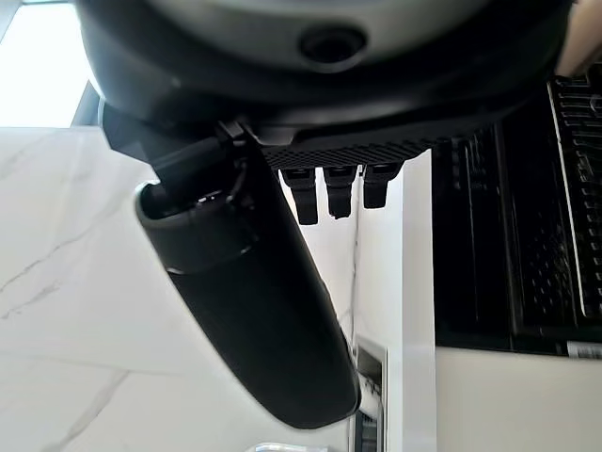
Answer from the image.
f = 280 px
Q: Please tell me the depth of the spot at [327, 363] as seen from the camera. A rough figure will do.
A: 8 centimetres.
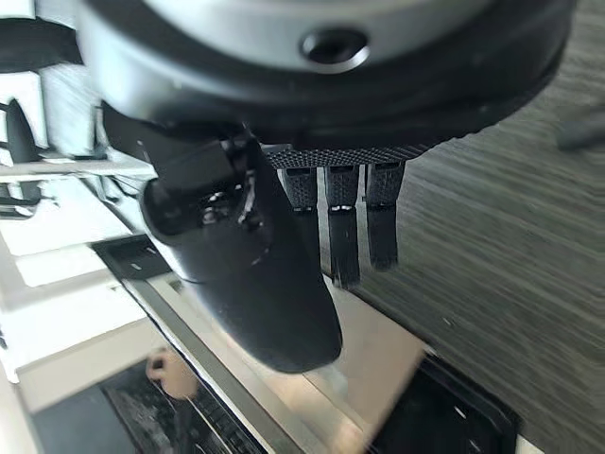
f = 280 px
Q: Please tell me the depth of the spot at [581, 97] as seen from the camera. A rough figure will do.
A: 49 centimetres.
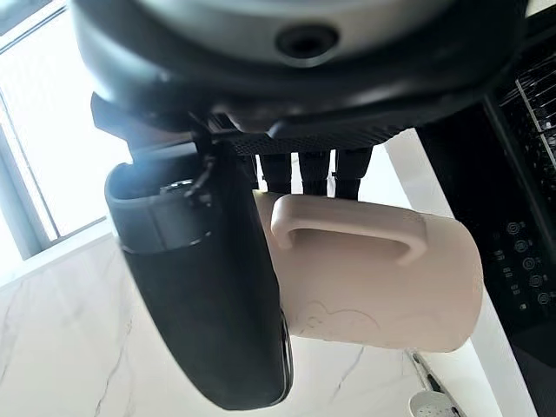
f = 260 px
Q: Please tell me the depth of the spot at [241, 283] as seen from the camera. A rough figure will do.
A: 7 centimetres.
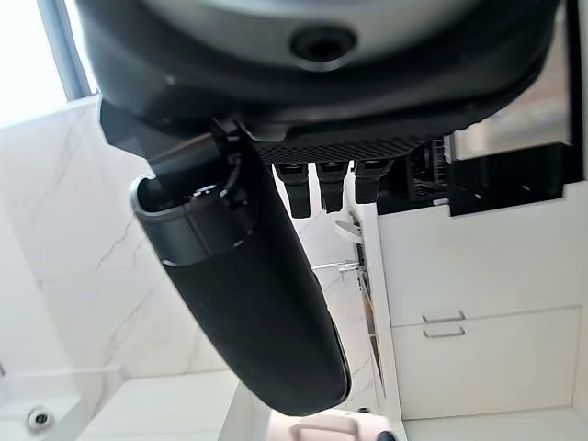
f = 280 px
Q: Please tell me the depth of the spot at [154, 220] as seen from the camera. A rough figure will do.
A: 6 centimetres.
